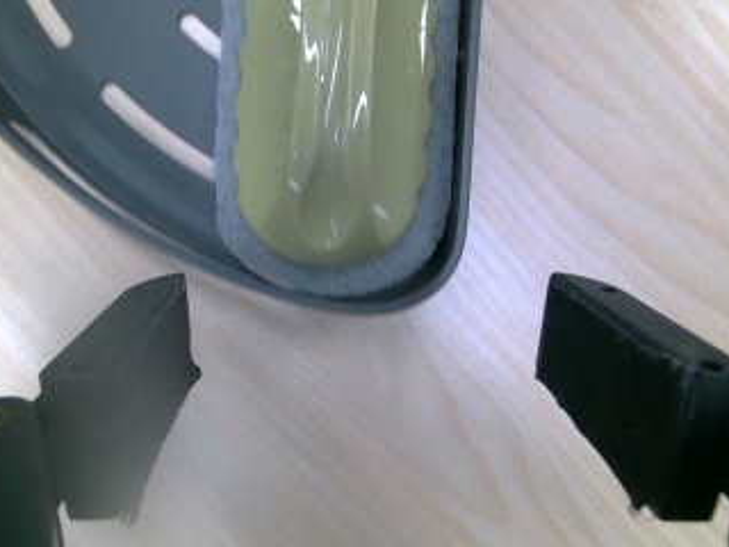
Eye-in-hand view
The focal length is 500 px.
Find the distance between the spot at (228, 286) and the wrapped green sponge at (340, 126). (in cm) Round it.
A string stretched from the spot at (228, 286) to the wrapped green sponge at (340, 126) would measure 8 centimetres.

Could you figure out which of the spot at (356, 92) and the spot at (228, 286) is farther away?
Measured from the camera, the farther of the spot at (356, 92) and the spot at (228, 286) is the spot at (228, 286).

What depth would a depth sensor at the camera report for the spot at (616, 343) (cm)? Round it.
The spot at (616, 343) appears at a camera distance of 8 centimetres.

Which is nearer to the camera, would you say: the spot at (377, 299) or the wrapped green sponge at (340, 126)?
Comparing the spot at (377, 299) and the wrapped green sponge at (340, 126), the smaller distance from the camera belongs to the wrapped green sponge at (340, 126).

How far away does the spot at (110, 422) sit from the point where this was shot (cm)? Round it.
From the viewpoint of this photo, the spot at (110, 422) is 6 centimetres away.

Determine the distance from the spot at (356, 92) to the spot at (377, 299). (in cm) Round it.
The spot at (356, 92) and the spot at (377, 299) sit about 7 centimetres from each other.

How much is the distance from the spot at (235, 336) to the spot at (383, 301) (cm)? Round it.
The 3D distance between the spot at (235, 336) and the spot at (383, 301) comes to 6 centimetres.

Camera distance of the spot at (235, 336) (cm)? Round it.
From the lens, the spot at (235, 336) is about 19 centimetres away.

